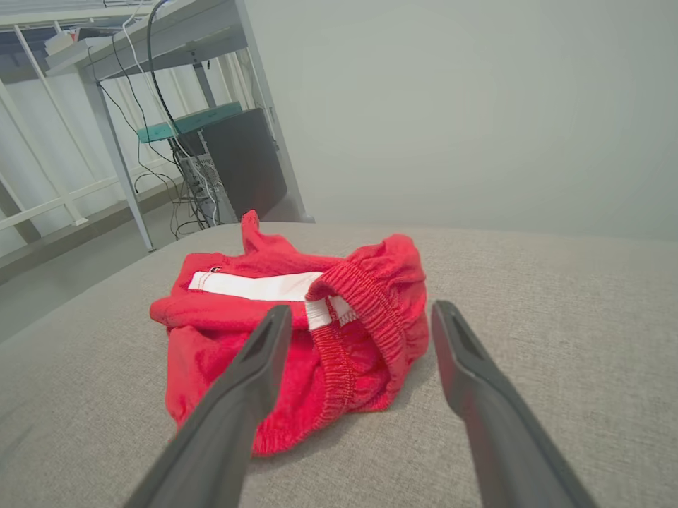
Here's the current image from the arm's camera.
Depth estimate for pixel (61, 255), please.
A. 826 cm
B. 402 cm
C. 196 cm
Answer:
C
Distance of pixel (12, 131) from the lens?
A. 53 cm
B. 97 cm
C. 177 cm
Answer:
C
What's the distance from my viewpoint to pixel (153, 48)?
A. 623 cm
B. 334 cm
C. 179 cm
D. 96 cm
Answer:
D
Does the gap between the lens and pixel (249, 433) exceed 20 cm?
A. No
B. Yes
Answer:
A
Where along the depth axis is pixel (371, 413), counting from the camera?
A. 43 cm
B. 20 cm
C. 92 cm
Answer:
B
